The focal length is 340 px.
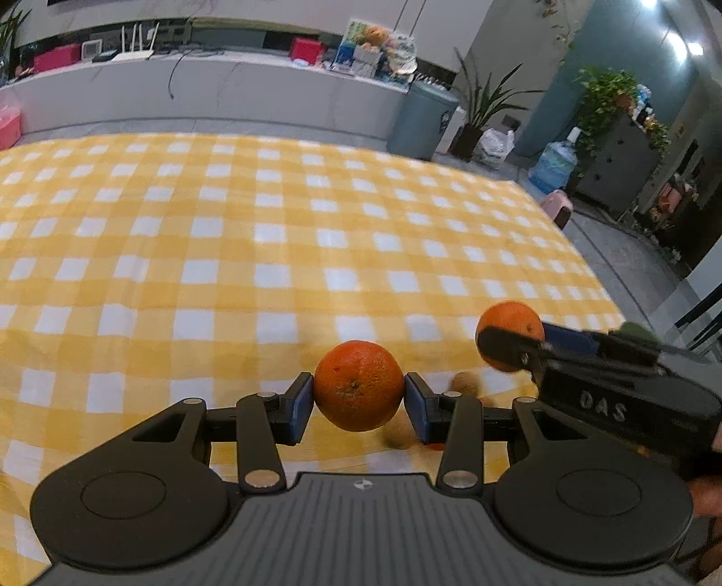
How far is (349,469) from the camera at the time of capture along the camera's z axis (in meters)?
0.196

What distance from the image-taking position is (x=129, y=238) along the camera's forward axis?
0.831 feet

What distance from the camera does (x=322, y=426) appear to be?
0.211 metres

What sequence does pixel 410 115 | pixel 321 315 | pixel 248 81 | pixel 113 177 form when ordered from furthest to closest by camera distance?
pixel 410 115, pixel 248 81, pixel 113 177, pixel 321 315

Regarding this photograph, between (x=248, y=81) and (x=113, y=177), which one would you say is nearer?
(x=113, y=177)

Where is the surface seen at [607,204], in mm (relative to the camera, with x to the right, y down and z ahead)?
(2414, -953, 2577)

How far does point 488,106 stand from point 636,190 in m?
2.211

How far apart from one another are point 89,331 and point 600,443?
28.7 centimetres

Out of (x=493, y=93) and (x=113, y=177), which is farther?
(x=493, y=93)

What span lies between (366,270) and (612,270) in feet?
7.278

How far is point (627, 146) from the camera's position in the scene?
2.004m

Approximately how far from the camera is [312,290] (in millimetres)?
285

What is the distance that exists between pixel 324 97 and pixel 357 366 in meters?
1.646

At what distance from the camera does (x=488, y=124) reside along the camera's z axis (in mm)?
2016

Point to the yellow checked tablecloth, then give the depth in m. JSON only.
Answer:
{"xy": [270, 252], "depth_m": 0.299}

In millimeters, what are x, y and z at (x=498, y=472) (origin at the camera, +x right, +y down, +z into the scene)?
(105, 132, 221)

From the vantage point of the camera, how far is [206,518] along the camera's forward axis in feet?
0.152

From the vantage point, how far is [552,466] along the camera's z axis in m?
0.058
